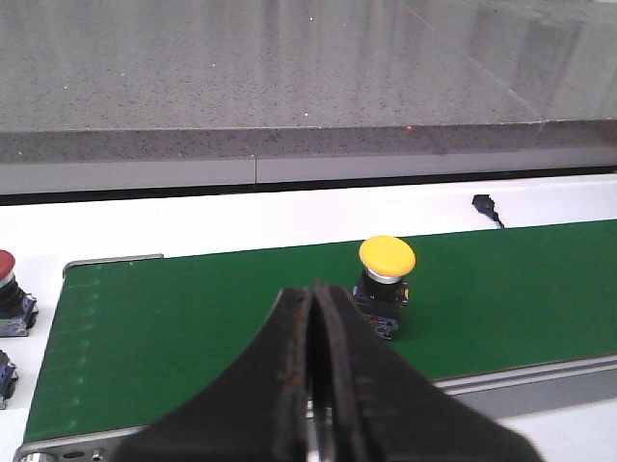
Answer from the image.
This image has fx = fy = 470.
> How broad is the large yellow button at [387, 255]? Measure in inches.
1.5
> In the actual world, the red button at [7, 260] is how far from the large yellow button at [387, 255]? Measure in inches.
11.9
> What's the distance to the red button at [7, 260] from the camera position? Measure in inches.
15.1
